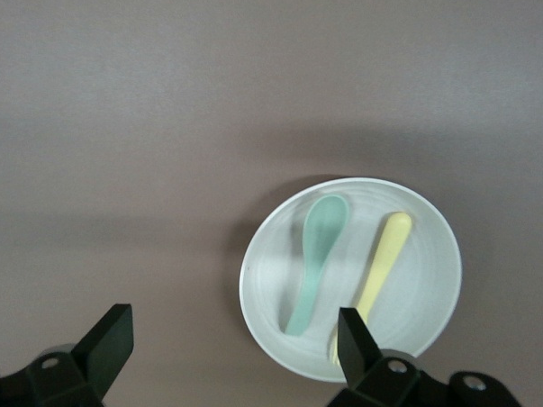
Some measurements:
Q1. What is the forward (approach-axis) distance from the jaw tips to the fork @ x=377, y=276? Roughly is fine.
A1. 16 cm

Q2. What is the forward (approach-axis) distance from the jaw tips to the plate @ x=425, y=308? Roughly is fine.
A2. 16 cm

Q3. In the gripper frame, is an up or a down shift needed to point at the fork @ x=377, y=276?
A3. down

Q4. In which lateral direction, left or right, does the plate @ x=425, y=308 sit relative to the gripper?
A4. right

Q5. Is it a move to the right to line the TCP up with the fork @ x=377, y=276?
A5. yes

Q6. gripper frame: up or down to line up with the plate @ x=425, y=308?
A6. down

